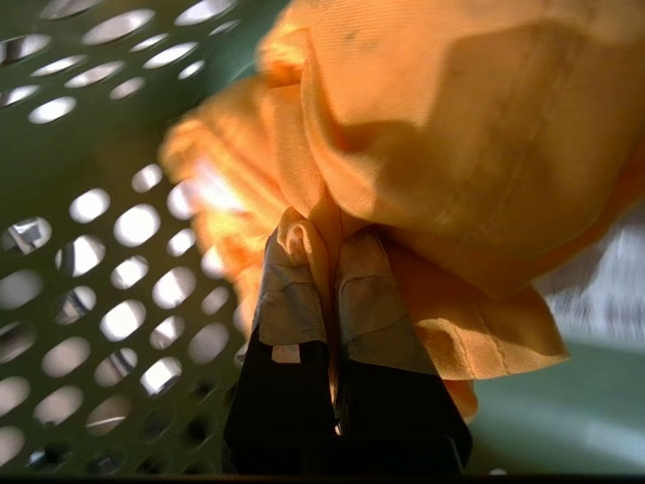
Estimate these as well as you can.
1. Camera distance of the surface at (x=202, y=280)?
A. 23.3 centimeters
B. 35.2 centimeters
A
2. Estimate how far from the lens the surface at (x=218, y=325) is.
A. 8.4 centimeters
B. 14.2 centimeters
C. 23.8 centimeters
C
3. How far off is the surface at (x=137, y=223) from whoever took this picture?
A. 21.2 centimeters
B. 7.2 centimeters
C. 12.3 centimeters
D. 4.2 centimeters
A
4. how far is the surface at (x=218, y=325) from the surface at (x=72, y=316) in real life
A. 15.5 centimeters
B. 7.4 centimeters
B
5. Can you tell how far the surface at (x=89, y=429) is from the camera?
A. 41.9 centimeters
B. 20.3 centimeters
C. 86.2 centimeters
B
6. How far does the surface at (x=72, y=316) lie from the point of view of this shot?
A. 32.4 centimeters
B. 19.9 centimeters
B
